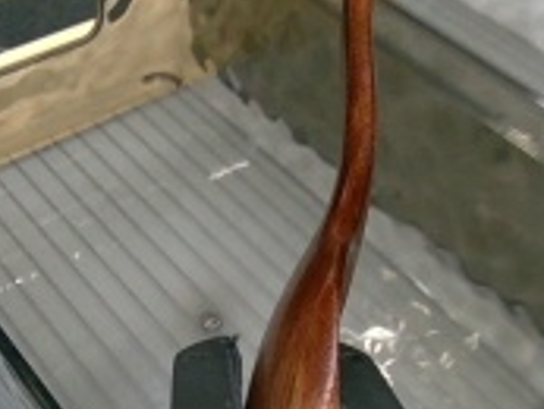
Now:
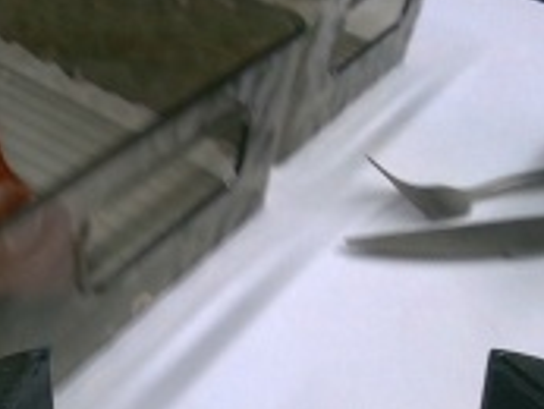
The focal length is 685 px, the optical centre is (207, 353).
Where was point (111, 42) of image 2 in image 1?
[468, 222]
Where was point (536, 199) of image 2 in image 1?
out of view
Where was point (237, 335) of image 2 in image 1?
out of view
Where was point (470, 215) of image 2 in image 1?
out of view
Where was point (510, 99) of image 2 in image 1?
out of view
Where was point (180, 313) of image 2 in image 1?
out of view
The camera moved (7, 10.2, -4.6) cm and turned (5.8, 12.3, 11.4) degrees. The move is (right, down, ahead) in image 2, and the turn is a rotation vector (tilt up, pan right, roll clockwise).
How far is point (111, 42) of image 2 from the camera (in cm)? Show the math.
Same point in image 1: (468, 222)
Lens distortion: small
With the camera's turn undone = (468, 222) rotated by (-5.8, -12.3, -11.4) degrees = (286, 266)
Shift in y = 266 - 42 = 224 px
Pixels from centre = 266 - 353 = -87 px
Depth = (focal length * move down - pixels from centre * move ahead) / shift = (685 * 10.2 - (-87) * (-4.6)) / 224 = (6987 - 400.2) / 224 = 6586.8 / 224 = 29.4 cm
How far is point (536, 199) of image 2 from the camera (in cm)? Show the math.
Same point in image 1: out of view, so can't triangulate
Depth: about 30.9 cm
